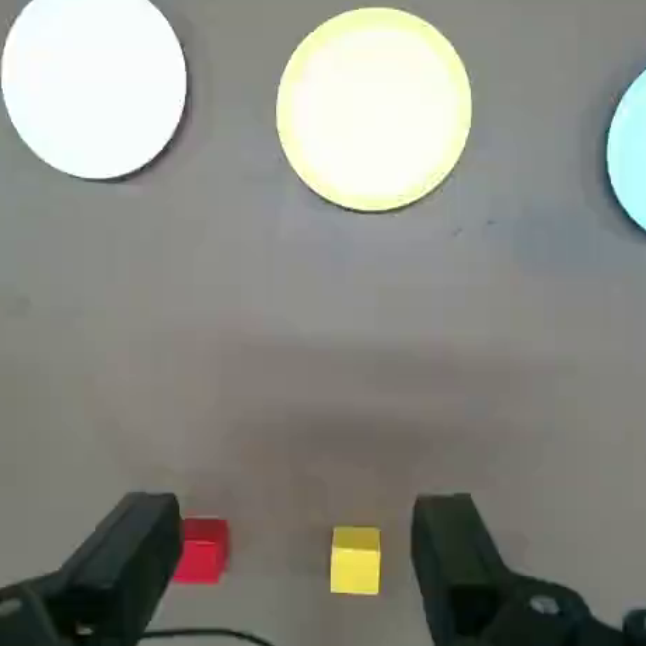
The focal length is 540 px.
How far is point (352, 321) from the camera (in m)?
0.559
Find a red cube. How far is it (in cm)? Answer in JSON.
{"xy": [206, 551], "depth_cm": 54.6}
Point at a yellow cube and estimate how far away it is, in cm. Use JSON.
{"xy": [355, 559], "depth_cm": 54.4}
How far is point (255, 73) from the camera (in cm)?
52.8
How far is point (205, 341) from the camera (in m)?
0.570
